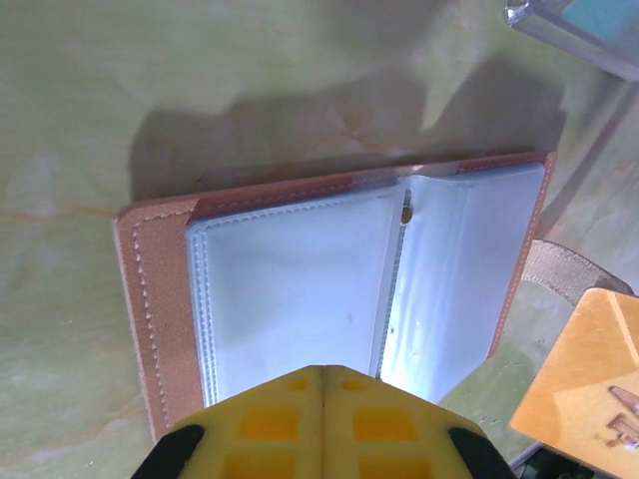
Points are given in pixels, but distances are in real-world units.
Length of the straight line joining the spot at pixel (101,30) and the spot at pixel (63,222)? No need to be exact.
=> 4 cm.
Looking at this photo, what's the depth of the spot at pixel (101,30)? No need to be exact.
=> 7 cm.
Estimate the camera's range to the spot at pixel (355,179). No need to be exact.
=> 11 cm.
